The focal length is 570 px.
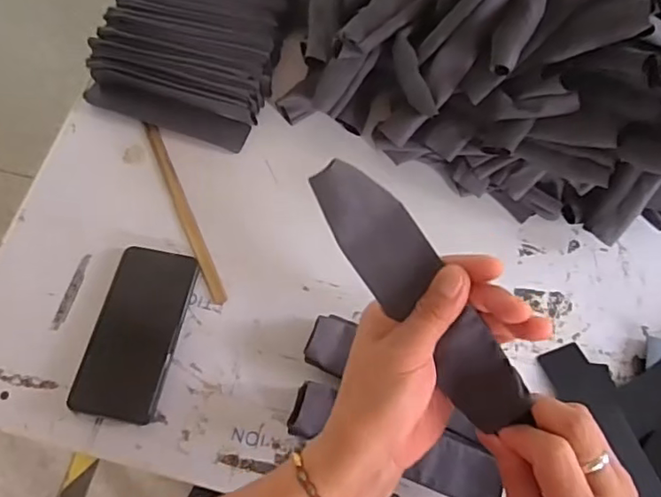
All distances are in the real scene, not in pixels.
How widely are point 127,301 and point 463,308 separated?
36.4cm

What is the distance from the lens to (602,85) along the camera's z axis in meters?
0.511

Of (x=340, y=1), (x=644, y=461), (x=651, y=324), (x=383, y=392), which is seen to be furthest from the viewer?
(x=340, y=1)

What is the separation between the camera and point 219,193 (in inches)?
24.30

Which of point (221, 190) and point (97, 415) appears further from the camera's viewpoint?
point (221, 190)

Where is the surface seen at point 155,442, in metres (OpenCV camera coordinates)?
(-0.159, 0.176, 0.521)

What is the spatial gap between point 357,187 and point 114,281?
347mm

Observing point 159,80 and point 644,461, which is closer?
point 644,461

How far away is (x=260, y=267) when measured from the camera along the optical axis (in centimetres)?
59.3

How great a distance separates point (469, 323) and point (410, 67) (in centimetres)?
33.1

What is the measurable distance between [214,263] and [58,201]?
18.1 centimetres

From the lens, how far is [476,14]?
537 mm

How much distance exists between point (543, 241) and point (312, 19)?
351mm

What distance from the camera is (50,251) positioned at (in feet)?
1.908

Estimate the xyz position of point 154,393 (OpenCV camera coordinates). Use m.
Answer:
(-0.162, 0.133, 0.526)

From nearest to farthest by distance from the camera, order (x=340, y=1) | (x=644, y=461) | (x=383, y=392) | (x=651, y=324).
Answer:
(x=383, y=392)
(x=644, y=461)
(x=651, y=324)
(x=340, y=1)

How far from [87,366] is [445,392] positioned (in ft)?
1.168

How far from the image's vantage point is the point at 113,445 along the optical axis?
51.8cm

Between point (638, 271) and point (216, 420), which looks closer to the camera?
point (216, 420)

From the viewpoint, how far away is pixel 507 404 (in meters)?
0.325

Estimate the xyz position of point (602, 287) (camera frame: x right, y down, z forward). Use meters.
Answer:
(0.284, 0.041, 0.599)

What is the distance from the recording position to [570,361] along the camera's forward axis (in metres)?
0.564

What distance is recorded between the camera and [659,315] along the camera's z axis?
0.590 metres
